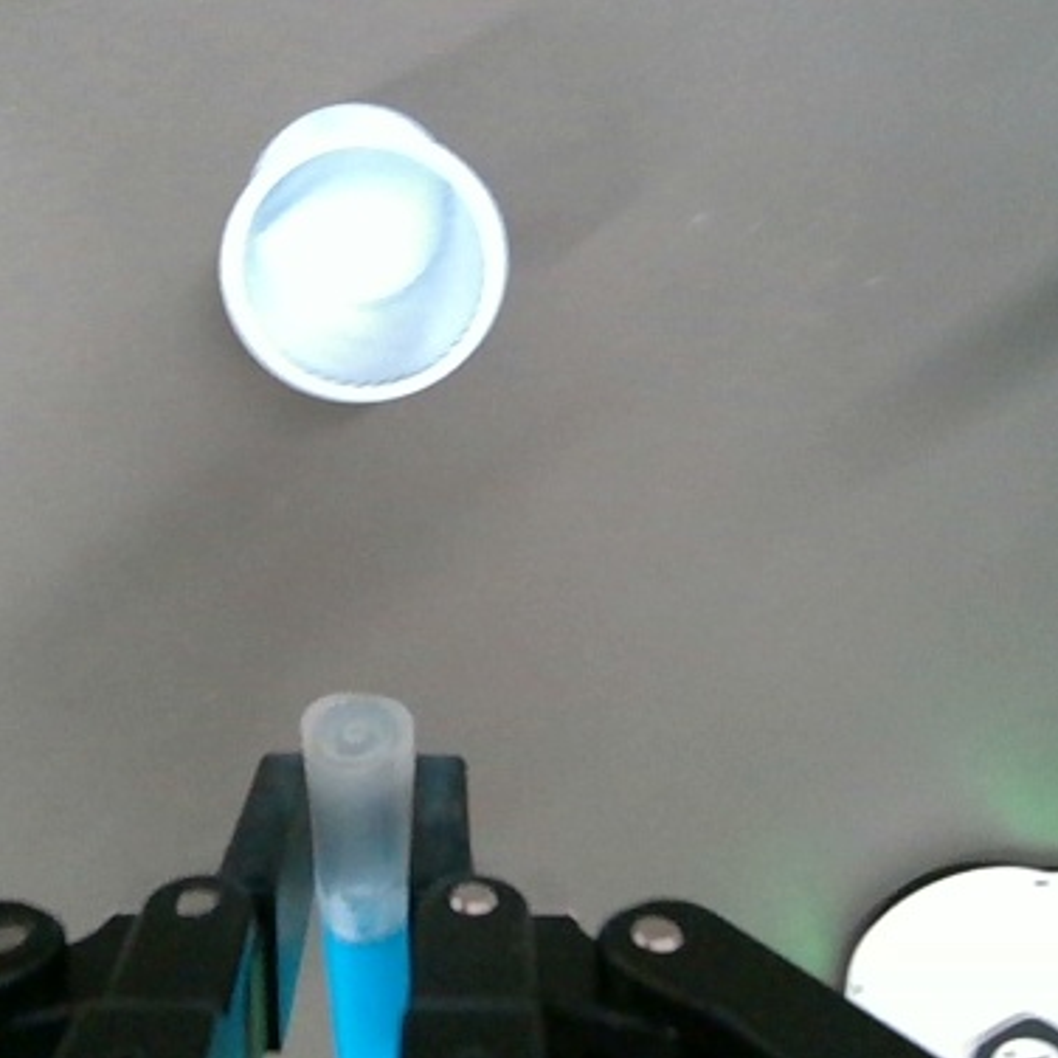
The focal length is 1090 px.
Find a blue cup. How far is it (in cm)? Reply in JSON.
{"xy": [361, 251], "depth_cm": 43.9}
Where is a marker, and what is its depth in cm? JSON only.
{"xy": [361, 884], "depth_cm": 15.2}
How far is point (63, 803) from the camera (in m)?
0.55
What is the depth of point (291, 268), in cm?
43.3
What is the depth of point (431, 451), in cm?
48.9
